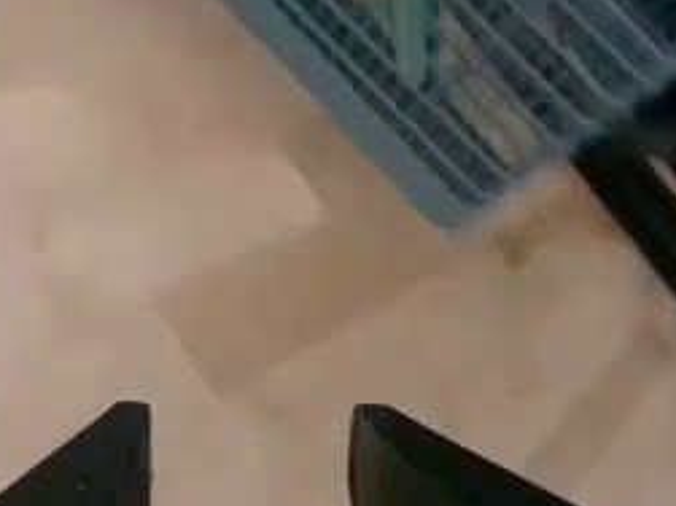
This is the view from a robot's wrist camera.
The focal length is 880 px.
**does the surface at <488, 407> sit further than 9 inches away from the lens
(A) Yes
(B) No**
(A)

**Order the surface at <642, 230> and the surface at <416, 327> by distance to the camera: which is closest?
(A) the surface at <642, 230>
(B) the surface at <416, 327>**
(B)

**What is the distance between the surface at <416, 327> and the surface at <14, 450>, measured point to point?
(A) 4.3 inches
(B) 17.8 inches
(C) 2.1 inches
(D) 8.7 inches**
(D)

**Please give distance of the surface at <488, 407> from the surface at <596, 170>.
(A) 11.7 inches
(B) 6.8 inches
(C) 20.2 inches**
(A)

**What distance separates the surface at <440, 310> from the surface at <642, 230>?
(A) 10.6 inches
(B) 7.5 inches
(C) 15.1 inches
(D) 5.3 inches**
(A)

